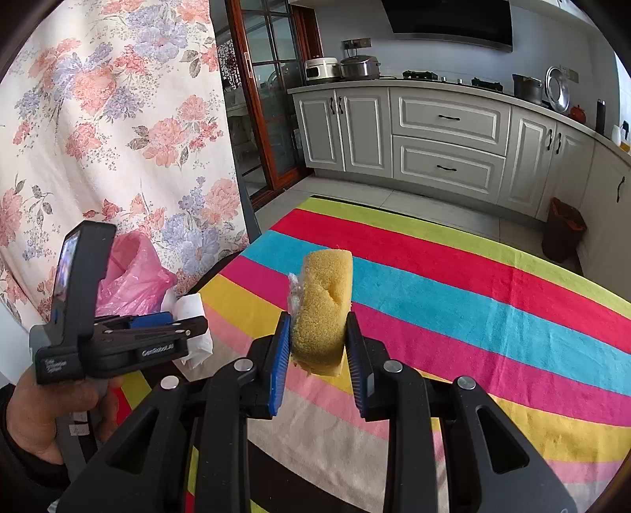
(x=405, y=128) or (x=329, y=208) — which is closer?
(x=329, y=208)

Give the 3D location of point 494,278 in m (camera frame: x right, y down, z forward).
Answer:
(0.216, 0.022, 0.236)

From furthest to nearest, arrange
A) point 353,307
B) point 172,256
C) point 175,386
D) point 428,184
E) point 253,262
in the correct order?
point 428,184
point 172,256
point 253,262
point 353,307
point 175,386

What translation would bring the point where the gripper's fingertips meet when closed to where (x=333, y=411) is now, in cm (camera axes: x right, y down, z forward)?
(1.3, 8.9, 4.4)

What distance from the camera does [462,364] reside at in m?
0.18

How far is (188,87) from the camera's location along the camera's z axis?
39.4 centimetres

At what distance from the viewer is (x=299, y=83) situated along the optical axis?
5.816ft

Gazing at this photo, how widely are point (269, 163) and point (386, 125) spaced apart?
97.3cm

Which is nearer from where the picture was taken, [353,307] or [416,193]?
[353,307]

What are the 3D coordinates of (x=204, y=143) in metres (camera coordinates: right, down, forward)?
(-0.273, -0.283, 0.494)

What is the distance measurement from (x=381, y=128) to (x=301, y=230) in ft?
4.50

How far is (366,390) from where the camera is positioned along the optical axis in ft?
0.22

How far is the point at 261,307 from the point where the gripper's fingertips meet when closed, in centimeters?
15.8

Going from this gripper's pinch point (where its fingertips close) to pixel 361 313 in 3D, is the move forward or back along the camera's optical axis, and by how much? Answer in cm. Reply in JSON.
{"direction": "forward", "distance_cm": 11.4}

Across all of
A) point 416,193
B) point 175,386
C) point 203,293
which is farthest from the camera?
point 416,193

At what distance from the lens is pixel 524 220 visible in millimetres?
1128

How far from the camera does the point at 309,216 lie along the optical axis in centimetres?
39.4

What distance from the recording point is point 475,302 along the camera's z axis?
22.2 centimetres

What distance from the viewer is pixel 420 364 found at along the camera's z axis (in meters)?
0.19

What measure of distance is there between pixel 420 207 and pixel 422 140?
1.441 ft

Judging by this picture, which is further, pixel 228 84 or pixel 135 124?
pixel 228 84

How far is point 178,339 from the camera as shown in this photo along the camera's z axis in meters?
0.15

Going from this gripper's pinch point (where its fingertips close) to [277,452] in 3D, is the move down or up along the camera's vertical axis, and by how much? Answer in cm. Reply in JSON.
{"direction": "down", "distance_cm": 12.0}

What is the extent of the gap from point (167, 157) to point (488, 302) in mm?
625

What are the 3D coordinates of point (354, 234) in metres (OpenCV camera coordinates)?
(0.054, -0.037, 0.341)

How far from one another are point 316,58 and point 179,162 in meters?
1.67

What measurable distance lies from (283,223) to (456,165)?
134.7cm
